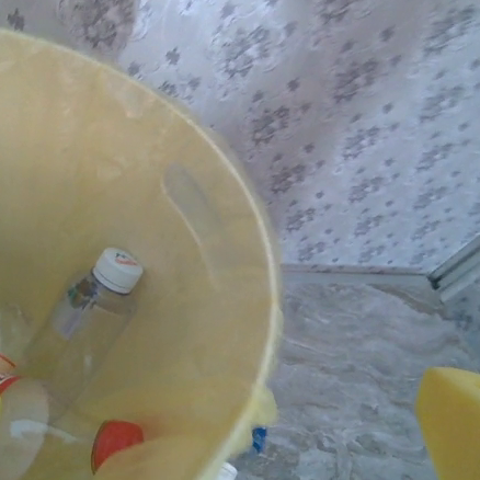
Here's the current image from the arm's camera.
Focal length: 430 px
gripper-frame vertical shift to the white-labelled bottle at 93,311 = 11.8 centimetres down
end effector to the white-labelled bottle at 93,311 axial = 19.0 centimetres
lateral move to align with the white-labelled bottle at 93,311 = 8.2 centimetres to the left
